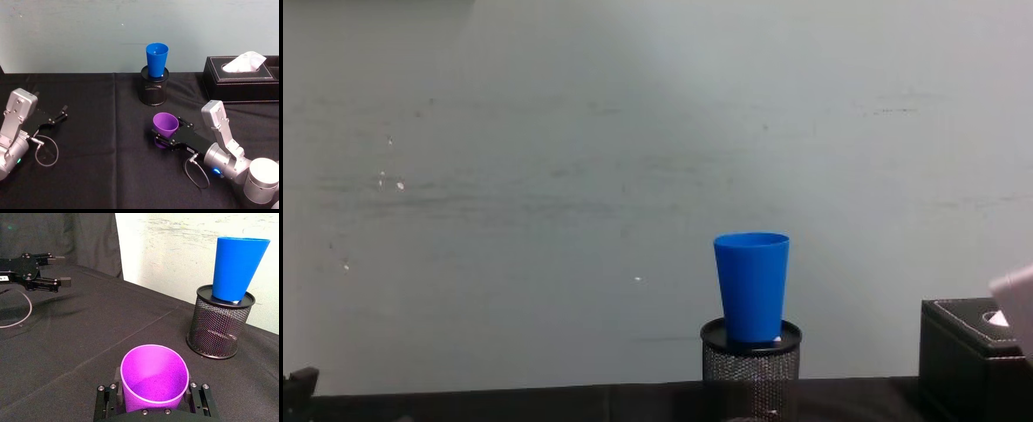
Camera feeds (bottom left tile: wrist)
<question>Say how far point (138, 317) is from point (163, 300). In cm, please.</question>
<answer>about 11.9 centimetres</answer>
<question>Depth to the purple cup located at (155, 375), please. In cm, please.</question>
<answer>about 16.6 centimetres</answer>
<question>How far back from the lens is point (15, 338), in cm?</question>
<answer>about 31.7 centimetres</answer>
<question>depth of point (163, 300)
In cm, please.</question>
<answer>about 47.7 centimetres</answer>
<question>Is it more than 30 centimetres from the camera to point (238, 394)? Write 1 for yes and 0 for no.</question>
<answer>0</answer>
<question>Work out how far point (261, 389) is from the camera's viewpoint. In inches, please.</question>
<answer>about 9.0 inches</answer>
